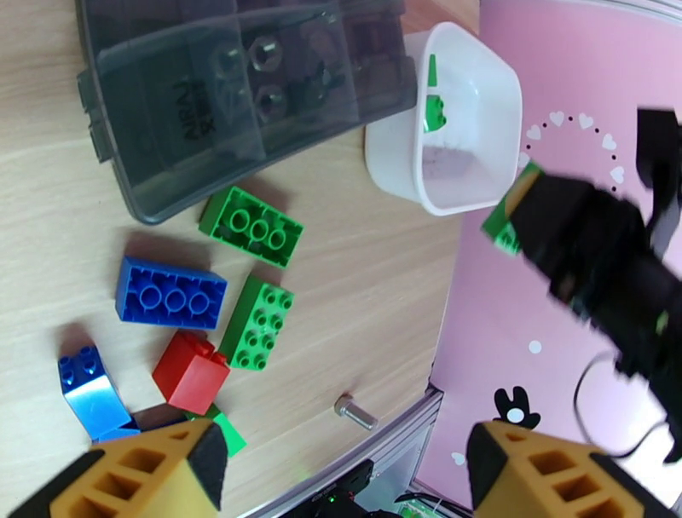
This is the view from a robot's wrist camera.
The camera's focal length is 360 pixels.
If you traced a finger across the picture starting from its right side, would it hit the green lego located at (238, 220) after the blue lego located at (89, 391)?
no
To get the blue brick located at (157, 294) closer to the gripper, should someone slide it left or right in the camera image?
right
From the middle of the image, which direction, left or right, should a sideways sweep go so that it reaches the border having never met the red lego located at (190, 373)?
right
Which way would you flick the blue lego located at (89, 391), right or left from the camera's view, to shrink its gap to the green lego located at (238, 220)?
right
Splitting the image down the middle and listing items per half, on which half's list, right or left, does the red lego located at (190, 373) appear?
left
